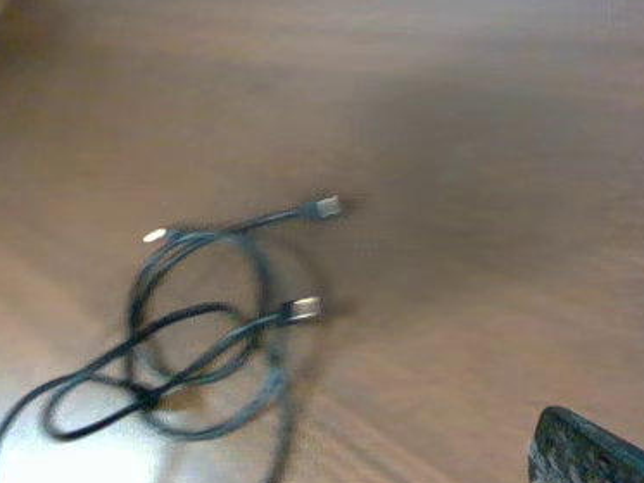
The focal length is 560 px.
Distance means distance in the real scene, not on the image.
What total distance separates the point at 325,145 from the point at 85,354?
26.8 centimetres

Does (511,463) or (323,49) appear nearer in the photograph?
(511,463)

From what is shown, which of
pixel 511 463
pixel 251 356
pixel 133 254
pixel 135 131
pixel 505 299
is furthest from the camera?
pixel 135 131

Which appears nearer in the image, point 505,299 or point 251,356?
point 505,299

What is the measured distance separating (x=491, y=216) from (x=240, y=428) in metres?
0.210

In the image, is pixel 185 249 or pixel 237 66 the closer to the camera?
pixel 185 249

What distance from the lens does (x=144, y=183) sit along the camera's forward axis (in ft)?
1.732

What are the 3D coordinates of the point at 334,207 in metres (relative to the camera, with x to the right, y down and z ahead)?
(0.008, -0.025, 0.411)

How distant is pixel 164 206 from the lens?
19.61 inches

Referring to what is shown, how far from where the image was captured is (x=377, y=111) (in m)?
0.434

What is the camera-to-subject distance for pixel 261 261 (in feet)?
1.381

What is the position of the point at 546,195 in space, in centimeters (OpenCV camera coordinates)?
(13.2, -2.7, 34.7)

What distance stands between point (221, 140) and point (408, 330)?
0.839 feet

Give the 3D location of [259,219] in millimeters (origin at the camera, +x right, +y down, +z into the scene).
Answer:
(-50, -17, 439)

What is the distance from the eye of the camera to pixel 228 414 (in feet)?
1.235

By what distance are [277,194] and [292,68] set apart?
0.132 meters

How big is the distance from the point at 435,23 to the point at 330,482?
34.3cm

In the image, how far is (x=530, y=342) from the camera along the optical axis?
1.033 feet

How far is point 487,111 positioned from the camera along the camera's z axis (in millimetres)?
391

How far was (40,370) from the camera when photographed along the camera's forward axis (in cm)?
48.0

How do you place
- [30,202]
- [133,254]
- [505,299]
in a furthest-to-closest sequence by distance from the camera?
1. [30,202]
2. [133,254]
3. [505,299]

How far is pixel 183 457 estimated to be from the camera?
1.238 ft

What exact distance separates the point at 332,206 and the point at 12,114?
0.552 meters
